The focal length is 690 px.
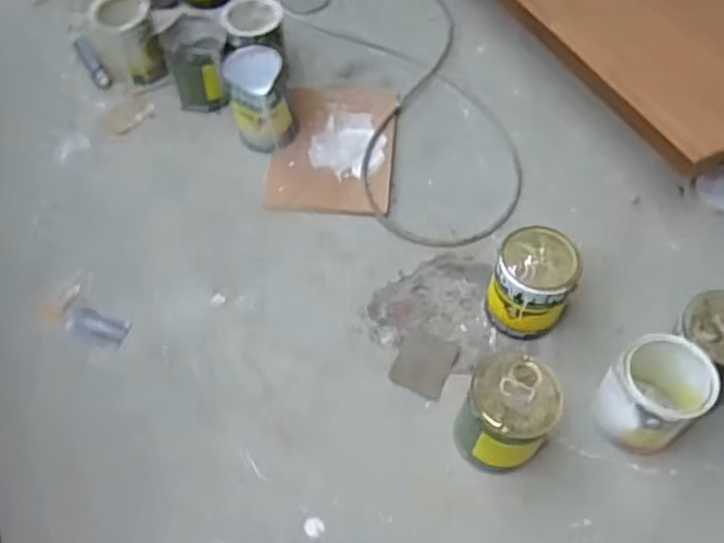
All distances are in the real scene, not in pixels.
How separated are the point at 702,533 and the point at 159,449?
100.5cm

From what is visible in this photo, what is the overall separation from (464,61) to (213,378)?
1.084 metres

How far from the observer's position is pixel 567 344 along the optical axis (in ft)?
4.768

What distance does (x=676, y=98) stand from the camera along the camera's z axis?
4.864 feet

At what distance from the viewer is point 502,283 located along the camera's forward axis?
1.345 metres

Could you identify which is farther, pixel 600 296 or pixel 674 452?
pixel 600 296

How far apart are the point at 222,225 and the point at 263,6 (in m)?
0.601

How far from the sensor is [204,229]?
1.590 m

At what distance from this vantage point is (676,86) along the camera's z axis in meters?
1.483

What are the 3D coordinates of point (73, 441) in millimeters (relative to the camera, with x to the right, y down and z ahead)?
(-558, 328, 1299)

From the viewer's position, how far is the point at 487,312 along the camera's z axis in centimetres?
148.6

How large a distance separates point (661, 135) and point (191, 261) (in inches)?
40.84

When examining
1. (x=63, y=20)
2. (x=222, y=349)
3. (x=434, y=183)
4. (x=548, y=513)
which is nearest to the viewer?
(x=548, y=513)

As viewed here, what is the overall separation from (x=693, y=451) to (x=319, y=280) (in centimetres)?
80.6

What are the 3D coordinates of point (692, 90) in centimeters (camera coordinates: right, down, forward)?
(69.2, -38.0, 148.0)

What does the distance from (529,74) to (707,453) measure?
1041 millimetres

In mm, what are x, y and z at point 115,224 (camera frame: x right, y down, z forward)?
(-579, -110, 1585)

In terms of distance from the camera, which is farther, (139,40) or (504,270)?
(139,40)

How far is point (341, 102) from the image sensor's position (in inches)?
70.23

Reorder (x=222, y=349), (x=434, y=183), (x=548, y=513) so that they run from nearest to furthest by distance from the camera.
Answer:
(x=548, y=513) < (x=222, y=349) < (x=434, y=183)

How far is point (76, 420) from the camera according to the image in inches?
52.25

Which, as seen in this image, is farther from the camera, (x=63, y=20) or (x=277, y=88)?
(x=63, y=20)

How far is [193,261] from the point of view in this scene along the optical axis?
5.077ft
